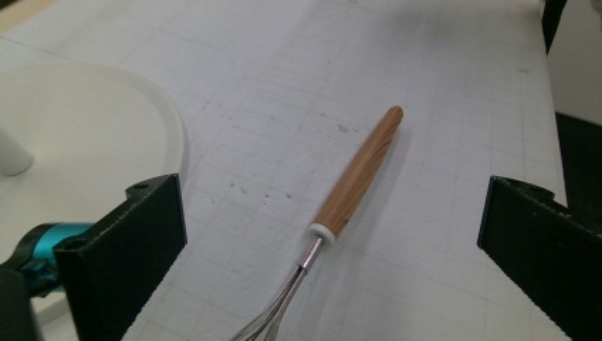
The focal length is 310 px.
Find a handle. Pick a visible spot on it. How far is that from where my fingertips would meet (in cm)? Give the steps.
Where the fingertips would meet: pixel (327, 191), depth ≈ 11.4 cm
Handle: pixel (335, 213), depth ≈ 17.5 cm
Forward = object depth - fingertip depth = 17.5 - 11.4 = 6.1 cm
Right of the fingertips ≈ 1.0 cm
Down from the fingertips ≈ 1.7 cm
Straight-line distance = √(forward² + right² + down²) = √(6.1² + 1.0² + 1.7²) = 6.4 cm
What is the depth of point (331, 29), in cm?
32.6
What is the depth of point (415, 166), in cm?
22.5
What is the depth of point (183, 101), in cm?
25.2
